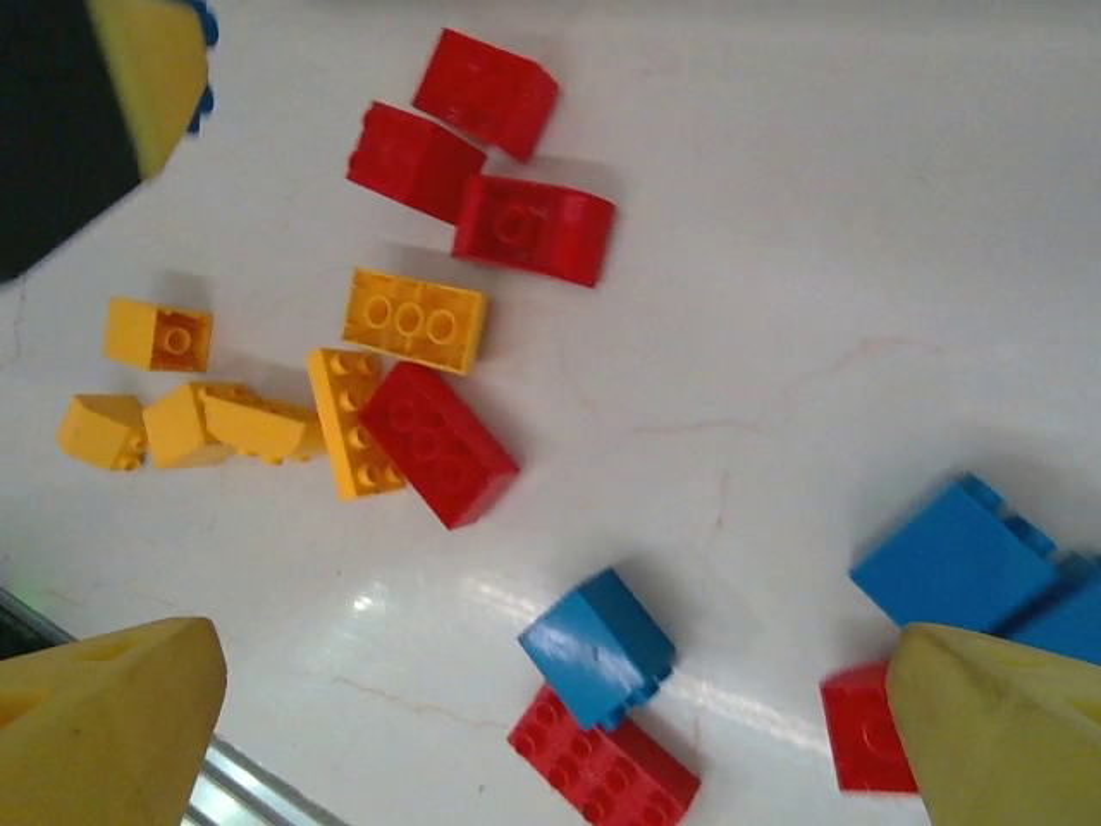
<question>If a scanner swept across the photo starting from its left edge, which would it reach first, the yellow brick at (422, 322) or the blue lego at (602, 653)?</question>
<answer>the yellow brick</answer>
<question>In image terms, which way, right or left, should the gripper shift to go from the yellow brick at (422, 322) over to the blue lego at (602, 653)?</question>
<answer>right</answer>
